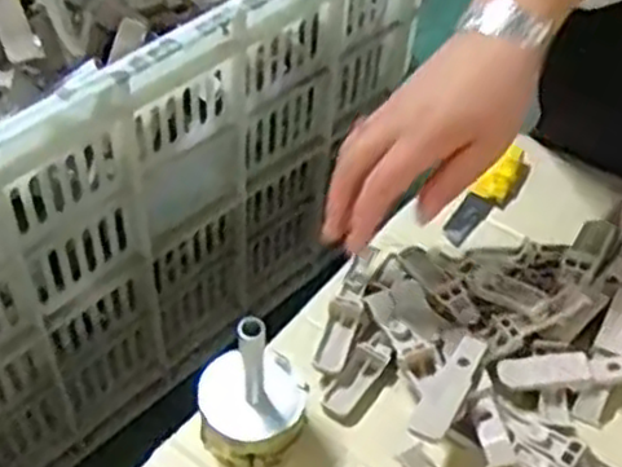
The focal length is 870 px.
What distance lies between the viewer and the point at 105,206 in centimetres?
67.9

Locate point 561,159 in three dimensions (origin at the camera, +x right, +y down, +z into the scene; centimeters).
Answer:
(20.0, -5.8, 73.7)

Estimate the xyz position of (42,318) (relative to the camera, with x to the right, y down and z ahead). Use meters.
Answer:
(-0.221, 0.070, 0.688)

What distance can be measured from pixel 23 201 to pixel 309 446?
27.0 cm

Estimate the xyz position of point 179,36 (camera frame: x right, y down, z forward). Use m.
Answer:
(-0.097, -0.142, 0.631)

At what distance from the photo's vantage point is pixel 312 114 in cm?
83.1

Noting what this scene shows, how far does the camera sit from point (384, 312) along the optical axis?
1.888ft

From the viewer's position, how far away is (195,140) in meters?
0.721

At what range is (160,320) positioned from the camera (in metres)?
0.839

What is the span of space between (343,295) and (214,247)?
0.937 feet

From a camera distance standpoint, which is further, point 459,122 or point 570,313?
point 570,313

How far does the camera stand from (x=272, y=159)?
0.819 meters

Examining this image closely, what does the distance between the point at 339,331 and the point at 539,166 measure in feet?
0.813

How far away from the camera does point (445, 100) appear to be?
1.703 feet

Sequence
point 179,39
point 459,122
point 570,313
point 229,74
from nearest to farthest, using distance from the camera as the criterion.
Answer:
point 459,122 < point 570,313 < point 179,39 < point 229,74

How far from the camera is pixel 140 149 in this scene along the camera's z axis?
671mm

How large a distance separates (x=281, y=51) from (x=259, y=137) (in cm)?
8.4

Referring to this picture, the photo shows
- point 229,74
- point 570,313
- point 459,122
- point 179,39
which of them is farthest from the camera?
point 229,74

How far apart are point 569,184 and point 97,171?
0.377m

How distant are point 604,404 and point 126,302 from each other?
1.343 ft

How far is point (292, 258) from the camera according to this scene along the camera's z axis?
0.948 metres

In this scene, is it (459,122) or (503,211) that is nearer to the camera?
(459,122)
